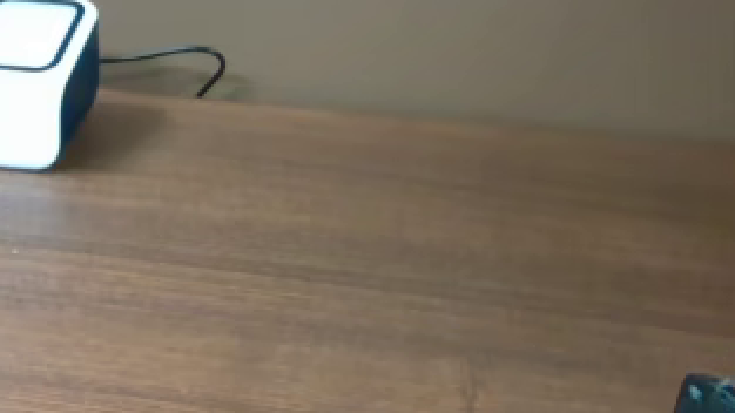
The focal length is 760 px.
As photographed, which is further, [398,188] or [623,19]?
[623,19]

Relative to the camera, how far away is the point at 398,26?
1.969 ft

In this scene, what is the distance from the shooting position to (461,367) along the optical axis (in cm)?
38.2

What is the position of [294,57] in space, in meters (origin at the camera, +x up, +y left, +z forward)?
(0.122, 0.060, 0.614)

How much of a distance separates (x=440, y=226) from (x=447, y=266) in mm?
43

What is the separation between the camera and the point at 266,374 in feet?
1.184

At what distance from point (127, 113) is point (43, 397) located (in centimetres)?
29.6

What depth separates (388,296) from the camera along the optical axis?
1.384ft

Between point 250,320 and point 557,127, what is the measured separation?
13.86 inches

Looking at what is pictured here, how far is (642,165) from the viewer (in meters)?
0.591

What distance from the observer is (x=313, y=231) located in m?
0.468

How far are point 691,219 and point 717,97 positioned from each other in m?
0.152

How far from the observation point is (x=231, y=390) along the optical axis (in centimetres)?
35.0

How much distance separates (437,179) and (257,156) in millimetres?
129

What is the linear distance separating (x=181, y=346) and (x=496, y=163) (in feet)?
0.950

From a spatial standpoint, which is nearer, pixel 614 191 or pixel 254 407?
pixel 254 407

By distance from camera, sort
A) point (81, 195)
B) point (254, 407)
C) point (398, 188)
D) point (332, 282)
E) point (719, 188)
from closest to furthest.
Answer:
point (254, 407), point (332, 282), point (81, 195), point (398, 188), point (719, 188)

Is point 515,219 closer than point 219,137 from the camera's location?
Yes

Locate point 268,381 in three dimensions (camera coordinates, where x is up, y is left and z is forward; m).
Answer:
(-0.080, 0.046, 0.358)

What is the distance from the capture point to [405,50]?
0.611 meters

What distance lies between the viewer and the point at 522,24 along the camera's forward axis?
1.961 ft

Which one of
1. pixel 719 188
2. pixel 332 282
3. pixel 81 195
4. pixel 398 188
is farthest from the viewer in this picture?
pixel 719 188

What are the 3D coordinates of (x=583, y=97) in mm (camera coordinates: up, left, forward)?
(90, -174, 629)
